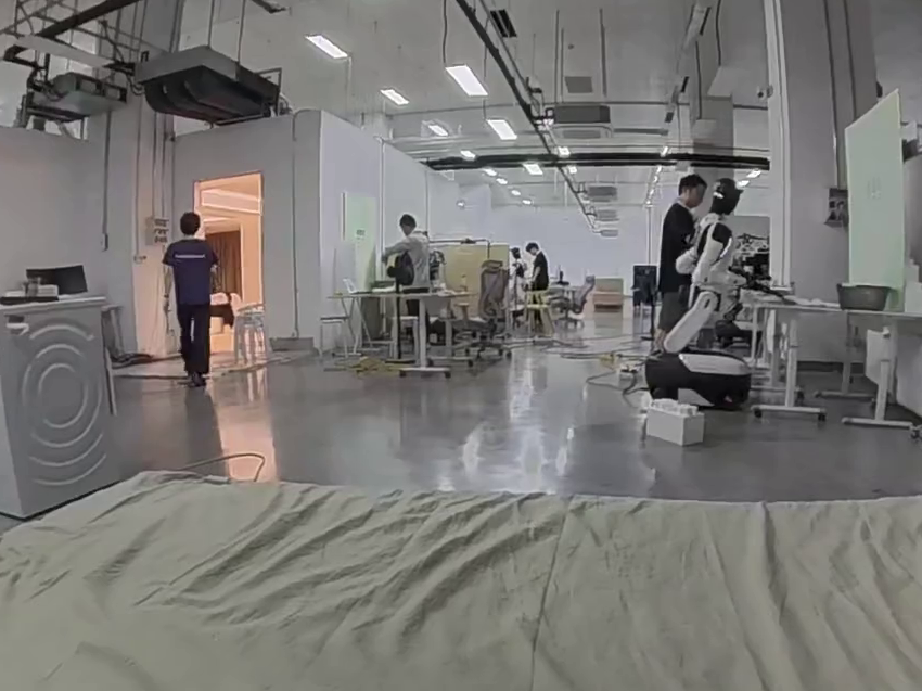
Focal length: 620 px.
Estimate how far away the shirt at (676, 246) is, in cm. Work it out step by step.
Real span: about 64.4 cm
Endpoints: (670, 291), (682, 204)
Apparent span = sqrt((682 - 670)^2 + (291 - 204)^2) = 88 px
Distance = focal length * real span / apparent span = 620 * 64.4 / 88 = 453.7 cm
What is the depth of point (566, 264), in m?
7.32
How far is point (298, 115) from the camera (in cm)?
660.8
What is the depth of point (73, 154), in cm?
580.3
